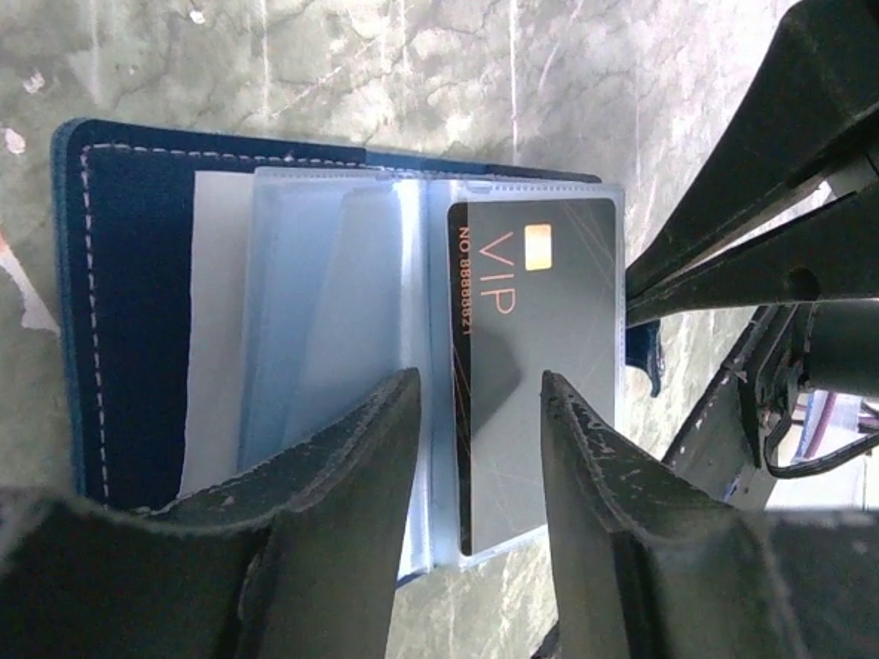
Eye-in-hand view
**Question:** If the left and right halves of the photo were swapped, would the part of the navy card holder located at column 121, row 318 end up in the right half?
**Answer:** yes

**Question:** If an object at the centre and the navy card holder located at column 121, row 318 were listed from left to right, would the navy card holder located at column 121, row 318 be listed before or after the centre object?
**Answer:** before

